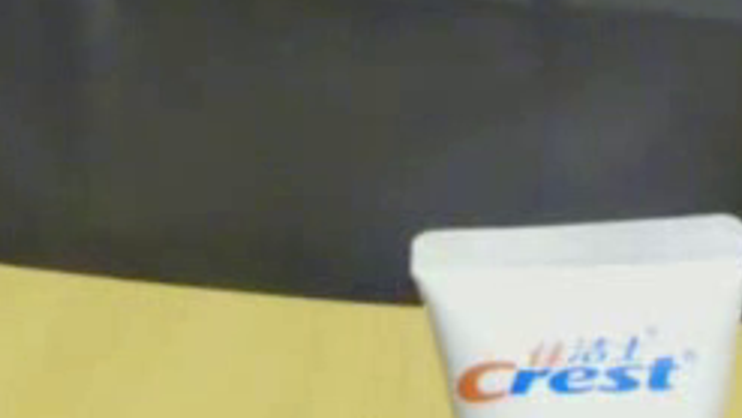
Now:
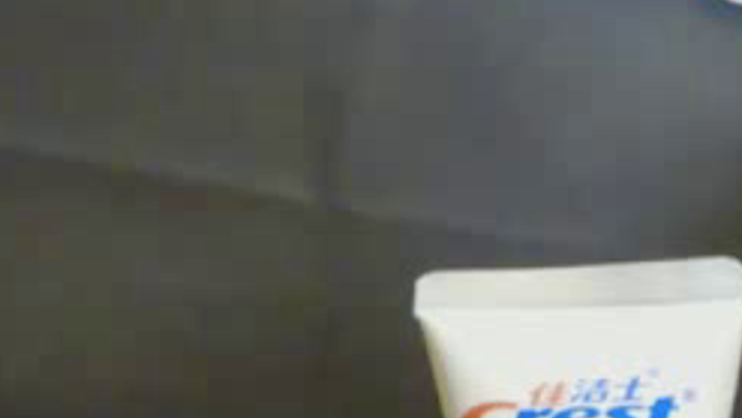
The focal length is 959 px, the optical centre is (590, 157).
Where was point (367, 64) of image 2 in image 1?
out of view
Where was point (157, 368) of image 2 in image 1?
[391, 174]
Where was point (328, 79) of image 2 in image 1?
out of view
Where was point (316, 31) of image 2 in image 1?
out of view
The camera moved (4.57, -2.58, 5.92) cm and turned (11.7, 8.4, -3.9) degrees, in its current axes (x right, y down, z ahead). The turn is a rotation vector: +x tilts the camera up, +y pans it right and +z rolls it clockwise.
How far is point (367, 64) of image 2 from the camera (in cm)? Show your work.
Same point in image 1: out of view, so can't triangulate
Estimated depth ≈ 64.2 cm
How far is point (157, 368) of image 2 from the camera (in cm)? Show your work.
Same point in image 1: (391, 174)
Lens distortion: too large to triangulate
Estimated depth ≈ 62.6 cm
